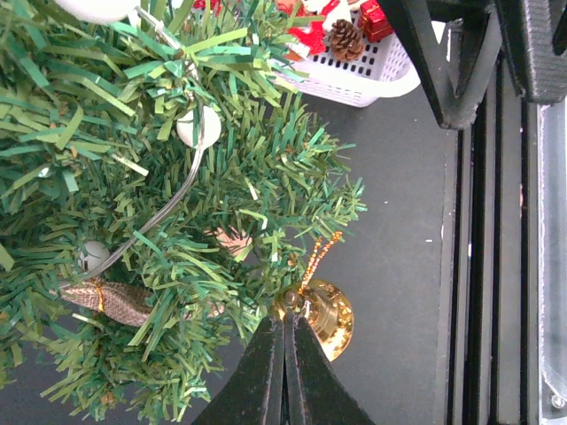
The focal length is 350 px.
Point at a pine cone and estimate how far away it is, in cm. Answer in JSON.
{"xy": [347, 46], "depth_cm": 40.2}
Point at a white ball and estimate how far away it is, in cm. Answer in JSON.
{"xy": [213, 126], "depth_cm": 12.6}
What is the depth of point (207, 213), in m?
0.181
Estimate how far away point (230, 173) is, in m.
0.166
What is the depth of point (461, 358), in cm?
36.4
